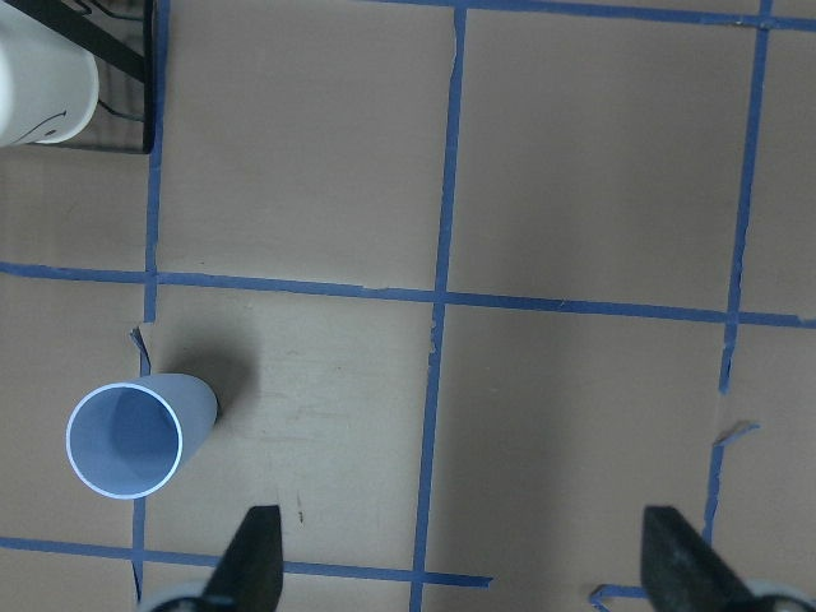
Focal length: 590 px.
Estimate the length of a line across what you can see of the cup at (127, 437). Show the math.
Actual size ≈ 10.2 cm
Opposite edges: (83, 481), (189, 376)
Size in pixels = √((189 - 83)² + (481 - 376)²) = 149 px
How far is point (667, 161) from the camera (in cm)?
47.6
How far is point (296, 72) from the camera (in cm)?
47.8
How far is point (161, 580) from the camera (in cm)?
50.8
